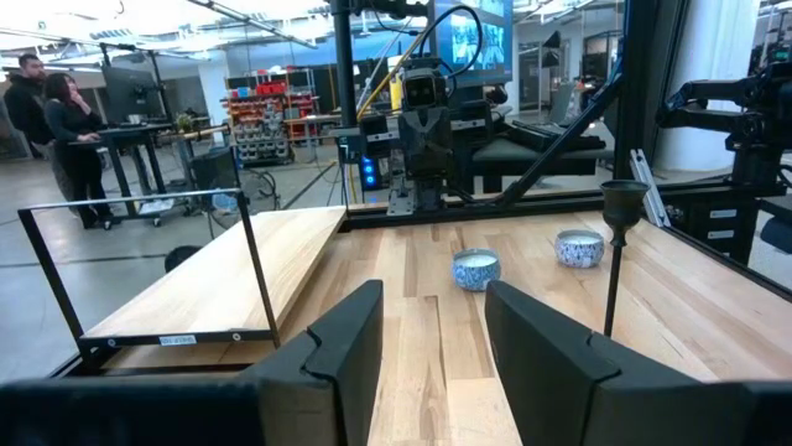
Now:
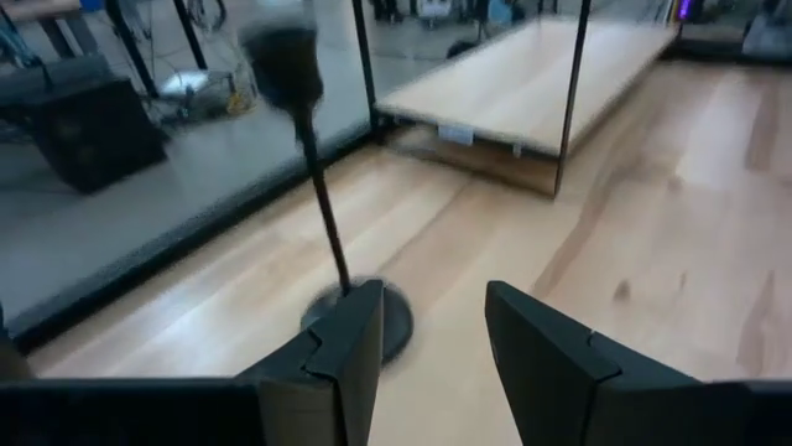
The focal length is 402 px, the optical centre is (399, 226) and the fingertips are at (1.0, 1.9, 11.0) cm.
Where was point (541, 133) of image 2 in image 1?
[252, 319]
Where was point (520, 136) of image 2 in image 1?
[235, 327]
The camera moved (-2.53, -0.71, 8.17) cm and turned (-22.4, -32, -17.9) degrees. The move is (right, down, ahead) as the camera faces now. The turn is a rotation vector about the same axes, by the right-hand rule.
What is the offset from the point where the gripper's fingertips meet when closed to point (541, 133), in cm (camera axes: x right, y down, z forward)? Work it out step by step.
Same point in image 1: (252, 319)
Lens distortion: small
Without the rotation = (252, 319) rotated by (22.4, 32, 17.9) degrees = (488, 145)
Parallax in x = 488 - 541 = -53 px
Pixels from centre = 488 - 399 = 89 px
Depth = (focal length * move right - pixels from centre * move ahead) / parallax = (402 * (-2.53) - 89 * 8.17) / (-53) = (-1017.06 - 727.13) / (-53) = -1744.19 / (-53) = 32.9 cm
Right of the camera = (x - centre x) * depth / focal length = (541 - 399) * 32.9 / 402 = 11.6 cm
Down from the camera = (y - centre y) * depth / focal length = (133 - 226) * 32.9 / 402 = -7.6 cm
Offset = (right, down, depth) - fingertips = (11.6, -7.6, 32.9) - (1.0, 1.9, 11.0) = (10.6, -9.5, 21.9) cm
Between the fingers? no
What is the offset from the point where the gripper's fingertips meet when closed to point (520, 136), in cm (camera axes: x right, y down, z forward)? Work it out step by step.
Same point in image 1: (235, 327)
Lens distortion: small
Without the rotation = (235, 327) rotated by (22.4, 32, 17.9) degrees = (471, 148)
Parallax in x = 471 - 520 = -49 px
Pixels from centre = 471 - 399 = 72 px
Depth = (focal length * move right - pixels from centre * move ahead) / parallax = (402 * (-2.53) - 72 * 8.17) / (-49) = (-1017.06 - 588.24) / (-49) = -1605.3 / (-49) = 32.8 cm
Right of the camera = (x - centre x) * depth / focal length = (520 - 399) * 32.8 / 402 = 9.9 cm
Down from the camera = (y - centre y) * depth / focal length = (136 - 226) * 32.8 / 402 = -7.3 cm
Offset = (right, down, depth) - fingertips = (9.9, -7.3, 32.8) - (1.0, 1.9, 11.0) = (8.9, -9.2, 21.8) cm
Between the fingers? no
